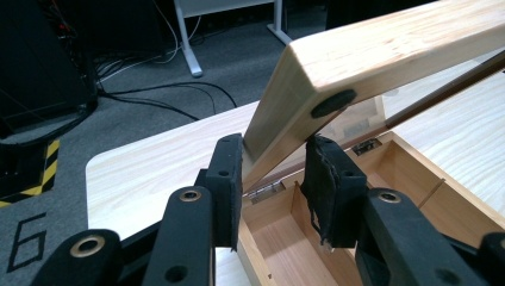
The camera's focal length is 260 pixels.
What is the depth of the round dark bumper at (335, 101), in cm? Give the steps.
Physical size ~ 1.2 cm
Edge pixels: (310, 114), (355, 92)
Apparent size = sqrt((355 - 310)**2 + (114 - 92)**2) = 50 px
Distance from the camera = focal length * physical size / apparent size = 260 * 1.2 / 50 = 6.2 cm
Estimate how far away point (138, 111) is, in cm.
149.3
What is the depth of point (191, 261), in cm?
4.9
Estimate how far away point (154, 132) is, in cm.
136.3
